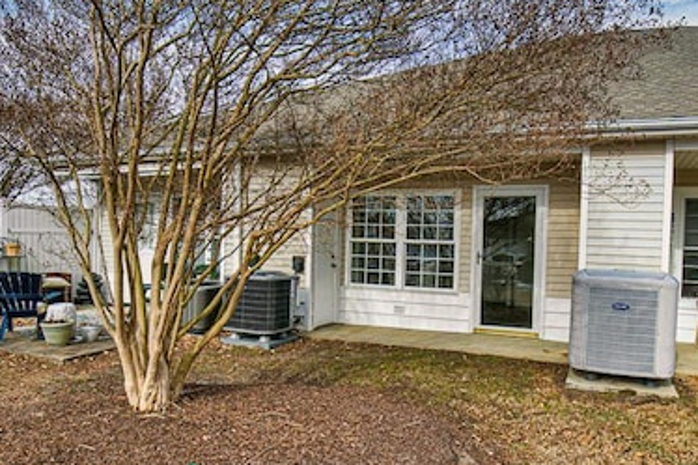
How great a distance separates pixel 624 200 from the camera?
21.7 feet

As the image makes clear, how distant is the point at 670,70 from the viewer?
8.08 meters

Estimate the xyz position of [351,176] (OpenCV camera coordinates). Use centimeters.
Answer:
(3, -39, 422)

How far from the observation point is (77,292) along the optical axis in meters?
11.2

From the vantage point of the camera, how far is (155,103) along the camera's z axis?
5107 mm

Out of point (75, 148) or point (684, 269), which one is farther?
point (684, 269)

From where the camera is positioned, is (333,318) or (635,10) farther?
(333,318)

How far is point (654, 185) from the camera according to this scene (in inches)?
256

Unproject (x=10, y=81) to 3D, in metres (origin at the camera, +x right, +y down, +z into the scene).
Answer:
(-2.90, -1.29, 5.33)

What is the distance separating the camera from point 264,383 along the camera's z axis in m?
5.60

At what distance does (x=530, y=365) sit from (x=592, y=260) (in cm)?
141

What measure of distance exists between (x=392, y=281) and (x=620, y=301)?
160 inches

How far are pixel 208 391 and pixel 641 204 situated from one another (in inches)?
197

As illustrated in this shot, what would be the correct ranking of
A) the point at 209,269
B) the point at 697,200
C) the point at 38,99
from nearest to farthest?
the point at 209,269
the point at 38,99
the point at 697,200

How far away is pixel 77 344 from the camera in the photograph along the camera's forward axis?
7.43m

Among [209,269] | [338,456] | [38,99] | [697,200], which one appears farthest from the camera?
[697,200]

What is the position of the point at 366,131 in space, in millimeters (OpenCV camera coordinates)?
(146, -783, 4686)

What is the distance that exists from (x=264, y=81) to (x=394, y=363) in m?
3.58

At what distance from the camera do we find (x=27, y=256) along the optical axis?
11.5 meters

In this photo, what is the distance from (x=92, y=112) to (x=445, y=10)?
2.71 metres

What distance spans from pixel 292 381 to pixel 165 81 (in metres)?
2.95

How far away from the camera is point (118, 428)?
156 inches

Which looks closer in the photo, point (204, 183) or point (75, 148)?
point (204, 183)
